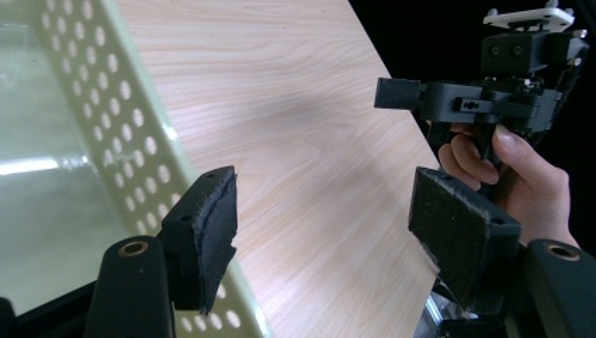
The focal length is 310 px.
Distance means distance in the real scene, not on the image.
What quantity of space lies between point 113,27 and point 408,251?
0.39m

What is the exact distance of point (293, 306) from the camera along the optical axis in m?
0.25

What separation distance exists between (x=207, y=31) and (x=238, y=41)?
0.04m

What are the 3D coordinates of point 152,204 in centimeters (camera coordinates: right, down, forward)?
(-7.5, 1.8, 15.7)

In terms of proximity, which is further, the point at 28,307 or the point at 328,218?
the point at 328,218

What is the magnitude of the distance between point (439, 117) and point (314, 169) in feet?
0.52

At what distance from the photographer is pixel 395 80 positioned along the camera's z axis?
237mm

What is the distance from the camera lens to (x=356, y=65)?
1.629 feet

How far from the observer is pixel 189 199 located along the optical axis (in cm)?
8.0

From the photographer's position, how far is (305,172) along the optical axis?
1.044 ft

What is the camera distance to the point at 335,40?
1.562 ft

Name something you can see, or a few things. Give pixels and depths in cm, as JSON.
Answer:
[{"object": "basket wall", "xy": [106, 120], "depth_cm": 16.6}]

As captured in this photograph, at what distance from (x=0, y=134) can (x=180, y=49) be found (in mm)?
146

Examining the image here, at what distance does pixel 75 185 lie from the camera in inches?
6.97

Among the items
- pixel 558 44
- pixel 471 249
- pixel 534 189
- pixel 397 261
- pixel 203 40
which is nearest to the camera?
pixel 471 249

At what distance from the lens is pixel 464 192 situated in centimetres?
8.0

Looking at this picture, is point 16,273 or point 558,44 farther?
point 558,44

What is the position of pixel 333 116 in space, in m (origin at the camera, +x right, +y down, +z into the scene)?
(0.046, -0.069, 0.396)
